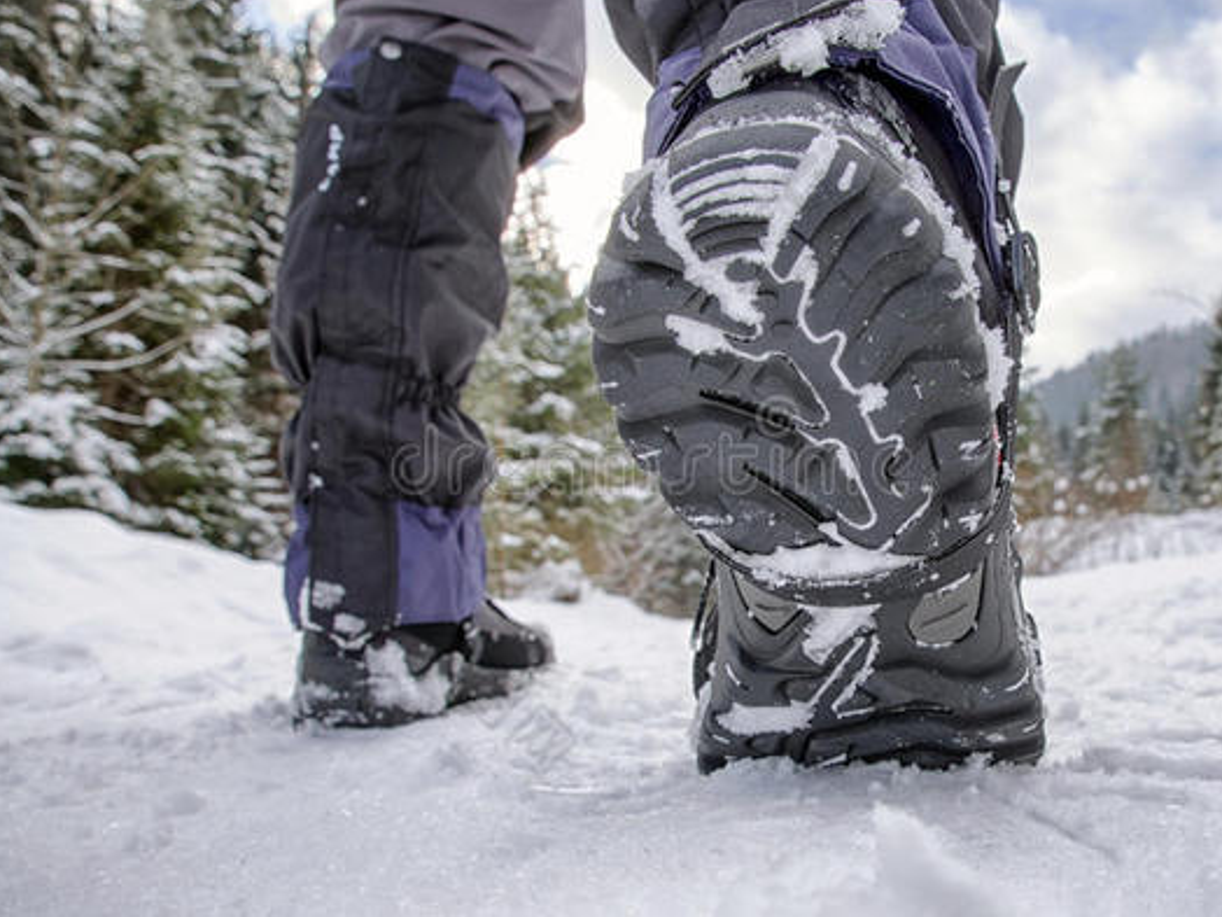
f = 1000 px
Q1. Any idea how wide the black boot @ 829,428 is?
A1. Close to 0.119 m.

